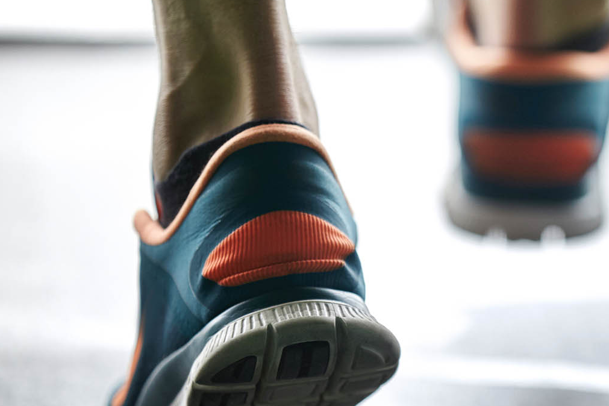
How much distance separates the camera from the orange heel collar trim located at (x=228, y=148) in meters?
0.679m.
